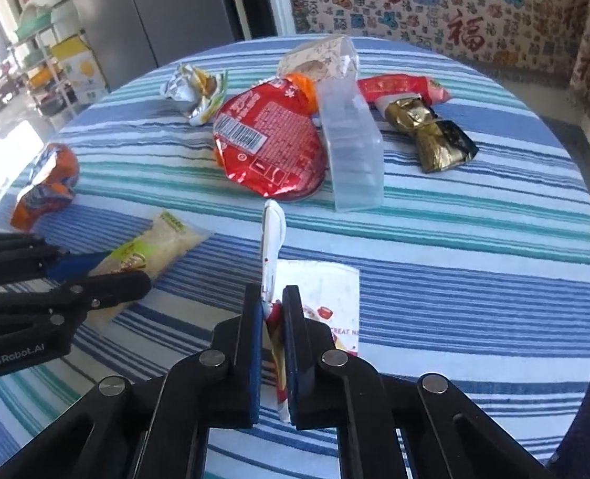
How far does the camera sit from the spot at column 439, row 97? 26 cm
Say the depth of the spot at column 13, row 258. 13 cm
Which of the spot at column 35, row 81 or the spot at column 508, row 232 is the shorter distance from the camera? The spot at column 508, row 232
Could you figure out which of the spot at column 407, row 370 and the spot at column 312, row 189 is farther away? The spot at column 312, row 189
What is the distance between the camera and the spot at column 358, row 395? 7 cm
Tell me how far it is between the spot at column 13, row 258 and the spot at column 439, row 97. 35 cm
